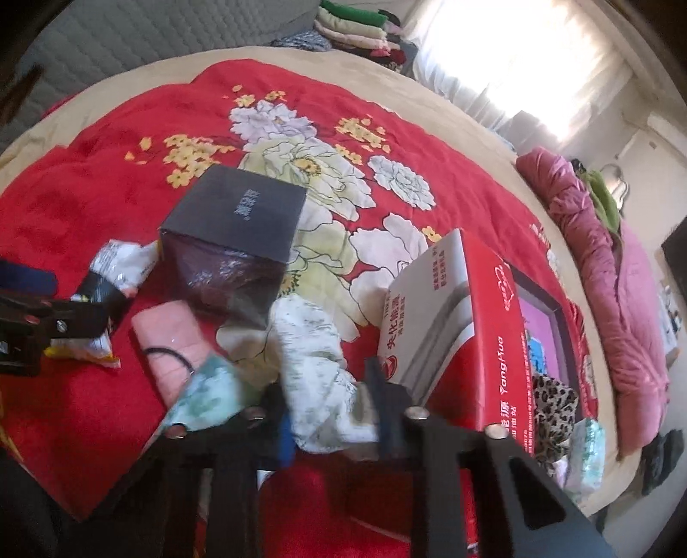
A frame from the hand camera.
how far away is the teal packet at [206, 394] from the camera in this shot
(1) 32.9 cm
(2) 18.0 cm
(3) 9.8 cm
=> (3)
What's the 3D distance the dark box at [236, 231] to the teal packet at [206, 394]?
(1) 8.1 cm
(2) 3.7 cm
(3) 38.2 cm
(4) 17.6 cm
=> (1)
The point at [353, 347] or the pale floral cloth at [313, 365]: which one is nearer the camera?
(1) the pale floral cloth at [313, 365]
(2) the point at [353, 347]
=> (1)
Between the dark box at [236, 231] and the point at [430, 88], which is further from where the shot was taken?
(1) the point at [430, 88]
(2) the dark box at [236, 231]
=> (1)
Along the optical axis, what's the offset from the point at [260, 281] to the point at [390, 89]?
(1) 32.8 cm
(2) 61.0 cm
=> (2)
